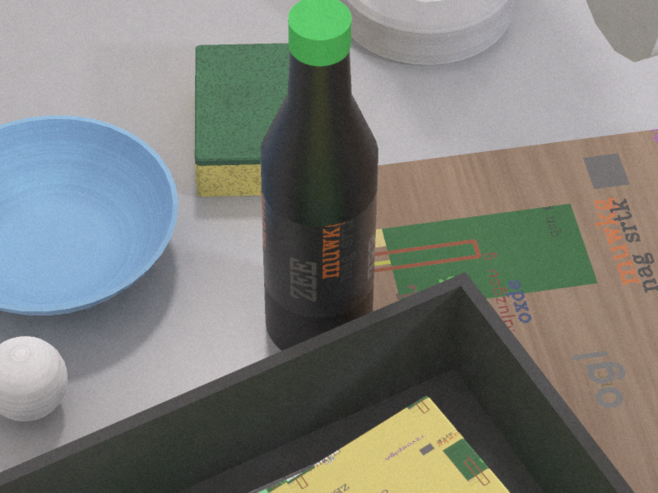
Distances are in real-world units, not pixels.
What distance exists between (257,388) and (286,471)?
63 millimetres

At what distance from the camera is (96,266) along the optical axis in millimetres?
1151

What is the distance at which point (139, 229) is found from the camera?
3.806 ft

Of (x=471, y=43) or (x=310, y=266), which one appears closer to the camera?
(x=310, y=266)

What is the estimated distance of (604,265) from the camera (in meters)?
1.157

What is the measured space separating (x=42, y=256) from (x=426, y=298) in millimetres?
242

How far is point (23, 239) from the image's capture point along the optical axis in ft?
3.819

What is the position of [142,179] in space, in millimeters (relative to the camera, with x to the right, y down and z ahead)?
(-108, -39, 1170)

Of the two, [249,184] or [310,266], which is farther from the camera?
[249,184]

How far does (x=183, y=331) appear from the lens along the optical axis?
3.696ft

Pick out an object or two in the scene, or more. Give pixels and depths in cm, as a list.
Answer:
- bottle (317,186): 100.3 cm
- sponge (235,113): 118.8 cm

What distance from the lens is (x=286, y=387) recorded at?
1035 mm

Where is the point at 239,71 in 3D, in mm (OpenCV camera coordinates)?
(-53, -105, 1210)

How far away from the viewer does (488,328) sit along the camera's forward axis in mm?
1038

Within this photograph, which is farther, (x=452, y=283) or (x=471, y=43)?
(x=471, y=43)

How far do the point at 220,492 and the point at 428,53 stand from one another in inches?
13.30

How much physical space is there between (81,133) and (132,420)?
24.7 cm

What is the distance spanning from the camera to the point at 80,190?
1186 mm
